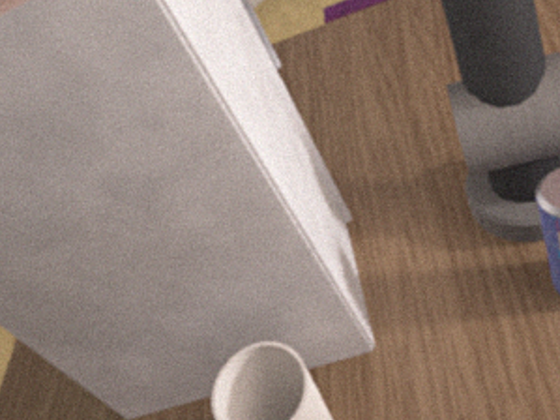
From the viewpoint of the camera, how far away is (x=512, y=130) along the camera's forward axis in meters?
0.55

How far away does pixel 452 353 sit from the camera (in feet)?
1.97

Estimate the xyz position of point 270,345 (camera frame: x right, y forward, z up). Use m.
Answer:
(-0.009, 0.549, -0.118)

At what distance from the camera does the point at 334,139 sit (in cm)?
85.2

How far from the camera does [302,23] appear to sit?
281.2cm

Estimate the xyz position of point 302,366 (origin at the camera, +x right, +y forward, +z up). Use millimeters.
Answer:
(18, 523, -129)

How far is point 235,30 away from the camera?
51.3 centimetres

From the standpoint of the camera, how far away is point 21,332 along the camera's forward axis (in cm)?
55.9

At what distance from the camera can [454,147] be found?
76.0 centimetres

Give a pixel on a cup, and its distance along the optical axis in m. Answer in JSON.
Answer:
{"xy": [268, 404], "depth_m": 0.596}

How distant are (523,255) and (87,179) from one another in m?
0.43

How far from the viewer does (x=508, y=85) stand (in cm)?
53.9
